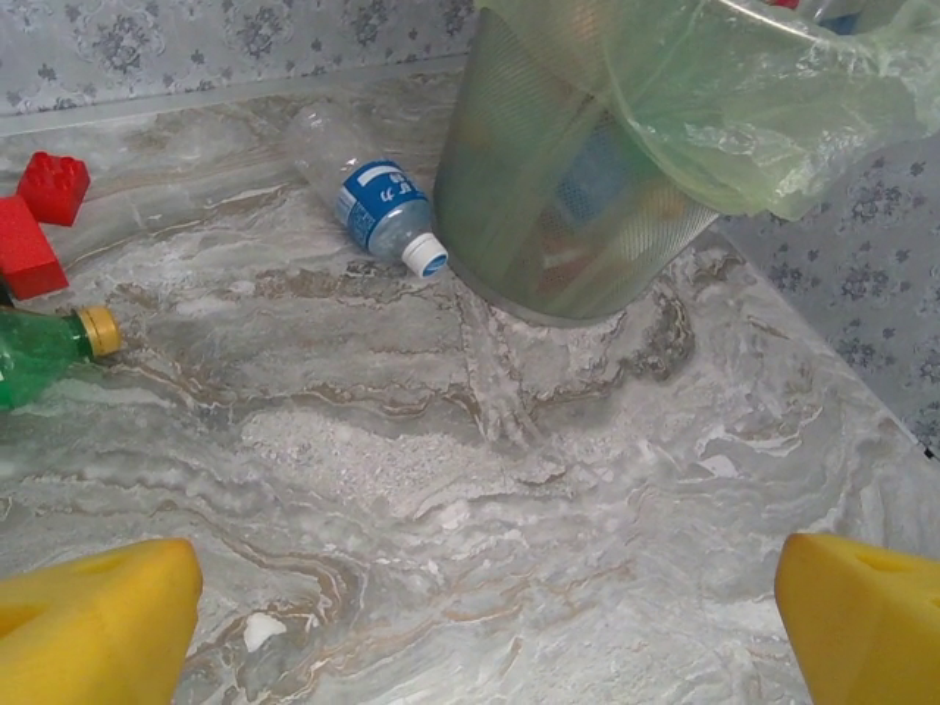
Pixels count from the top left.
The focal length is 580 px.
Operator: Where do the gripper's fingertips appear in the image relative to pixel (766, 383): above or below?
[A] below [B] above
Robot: A
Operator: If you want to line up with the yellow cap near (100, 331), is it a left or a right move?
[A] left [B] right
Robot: A
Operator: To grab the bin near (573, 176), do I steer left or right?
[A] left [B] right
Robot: B
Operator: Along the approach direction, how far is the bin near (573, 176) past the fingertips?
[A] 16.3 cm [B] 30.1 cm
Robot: B
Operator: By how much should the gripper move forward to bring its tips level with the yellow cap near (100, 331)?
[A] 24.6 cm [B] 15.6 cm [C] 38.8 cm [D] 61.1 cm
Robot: A
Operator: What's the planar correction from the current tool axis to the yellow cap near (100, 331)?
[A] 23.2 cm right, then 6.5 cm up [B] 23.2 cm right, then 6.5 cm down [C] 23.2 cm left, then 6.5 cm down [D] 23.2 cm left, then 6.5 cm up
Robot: C
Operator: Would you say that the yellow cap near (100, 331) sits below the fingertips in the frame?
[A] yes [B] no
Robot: B
